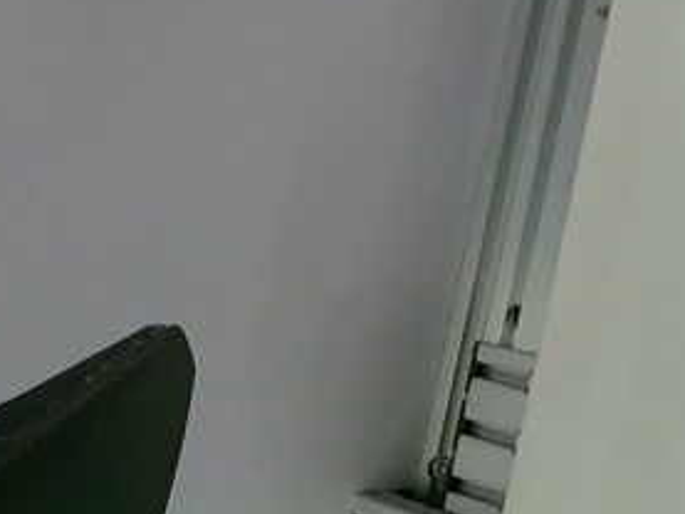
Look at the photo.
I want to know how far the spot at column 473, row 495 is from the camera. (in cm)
I'd estimate 48.7 cm.
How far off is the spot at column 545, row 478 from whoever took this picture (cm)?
I'd estimate 44.6 cm.
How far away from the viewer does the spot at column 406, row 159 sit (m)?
About 0.497 m from the camera.
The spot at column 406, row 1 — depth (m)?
Maybe 0.476 m.
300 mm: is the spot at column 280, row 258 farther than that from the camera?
Yes
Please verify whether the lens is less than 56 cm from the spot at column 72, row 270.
Yes
